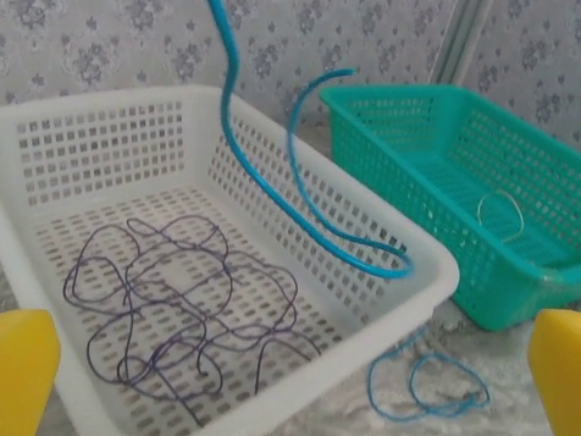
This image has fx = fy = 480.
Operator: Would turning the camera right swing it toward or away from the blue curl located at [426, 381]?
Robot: Toward
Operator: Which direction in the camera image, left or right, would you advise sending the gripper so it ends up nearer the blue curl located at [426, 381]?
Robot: Right
